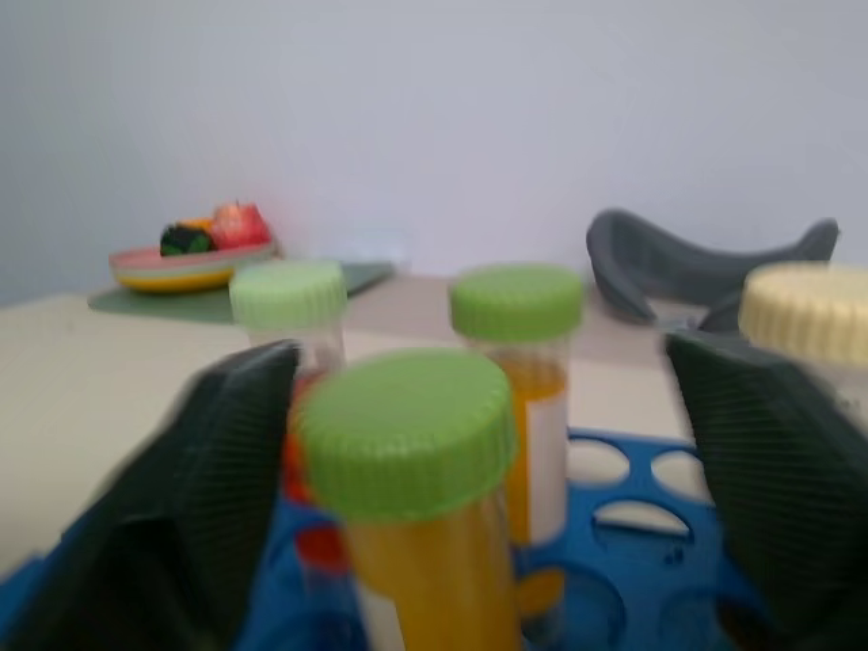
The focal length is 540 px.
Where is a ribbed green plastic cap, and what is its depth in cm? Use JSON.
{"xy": [408, 434], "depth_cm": 8.2}
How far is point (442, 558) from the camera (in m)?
0.092
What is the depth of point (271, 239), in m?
0.729
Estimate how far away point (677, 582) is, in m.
0.138
